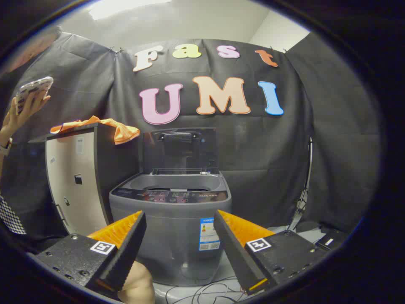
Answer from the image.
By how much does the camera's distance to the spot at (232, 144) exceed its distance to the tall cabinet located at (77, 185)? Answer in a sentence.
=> The spot at (232, 144) sits 51.2 centimetres further back.
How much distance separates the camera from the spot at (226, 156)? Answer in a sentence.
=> The depth is 79.1 centimetres.
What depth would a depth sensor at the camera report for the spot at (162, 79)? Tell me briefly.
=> Around 78.0 centimetres.
